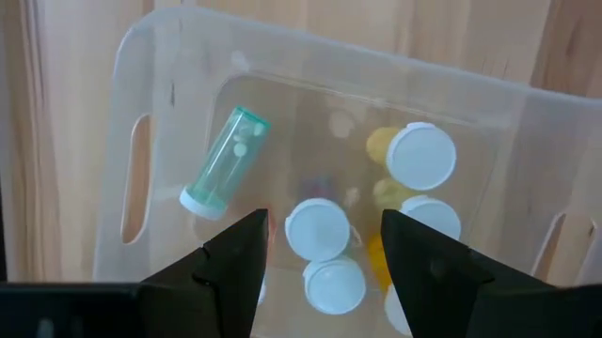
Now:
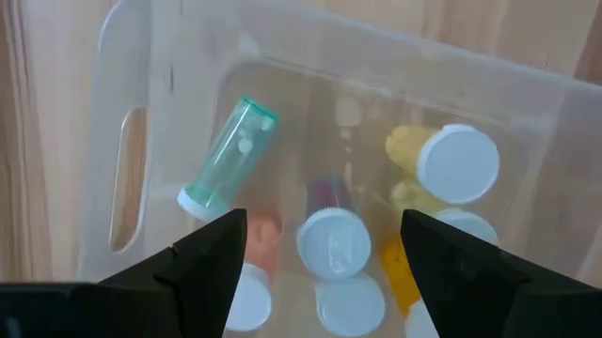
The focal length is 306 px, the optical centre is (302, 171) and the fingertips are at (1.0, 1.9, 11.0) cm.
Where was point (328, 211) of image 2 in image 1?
[312, 200]
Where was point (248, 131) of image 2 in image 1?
[242, 137]
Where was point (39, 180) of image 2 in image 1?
[52, 183]
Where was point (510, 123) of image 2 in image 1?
[476, 123]
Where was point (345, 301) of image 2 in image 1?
[330, 281]
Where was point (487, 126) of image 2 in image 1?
[455, 125]
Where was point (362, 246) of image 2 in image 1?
[342, 230]
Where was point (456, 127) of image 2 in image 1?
[418, 124]
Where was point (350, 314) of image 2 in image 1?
[334, 292]
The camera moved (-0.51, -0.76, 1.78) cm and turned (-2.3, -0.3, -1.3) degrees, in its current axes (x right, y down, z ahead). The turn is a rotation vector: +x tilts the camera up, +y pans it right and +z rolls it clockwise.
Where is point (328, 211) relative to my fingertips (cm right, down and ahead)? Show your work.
Same point in image 1: (312, 200)
Lens distortion: small
With the camera's turn undone = (312, 200) rotated by (2.3, 0.3, 1.3) degrees = (313, 188)
Parallax in y = 188 - 211 = -23 px
Pixels from centre = 188 - 171 = 17 px
Depth = (focal length * move down - pixels from centre * move ahead) / parallax = (306 * (-0.76) - 17 * 1.78) / (-23) = (-232.56 - 30.26) / (-23) = -262.82 / (-23) = 11.4 cm
Right of the camera = (x - centre x) * depth / focal length = (328 - 302) * 11.4 / 306 = 1.0 cm
Down from the camera = (y - centre y) * depth / focal length = (211 - 171) * 11.4 / 306 = 1.5 cm
From the fingertips = (right, down, depth) - fingertips = (1.0, 1.5, 11.4) - (1.0, 1.9, 11.0) = (0.0, -0.4, 0.4) cm
Is that point where the fingertips would close? maybe
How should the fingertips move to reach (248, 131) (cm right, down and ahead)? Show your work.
Same point in image 1: (242, 137)
Lens distortion: small
With the camera's turn undone = (242, 137) rotated by (2.3, 0.3, 1.3) degrees = (244, 123)
Parallax in y = 123 - 131 = -8 px, too small to triangulate
Estimated depth ~ 15.4 cm
Right of the camera = (x - centre x) * depth / focal length = (248 - 302) * 15.4 / 306 = -2.7 cm
Down from the camera = (y - centre y) * depth / focal length = (131 - 171) * 15.4 / 306 = -2.0 cm
From the fingertips = (right, down, depth) - fingertips = (-2.7, -2.0, 15.4) - (1.0, 1.9, 11.0) = (-3.7, -3.9, 4.4) cm
Is that point where the fingertips would close? no
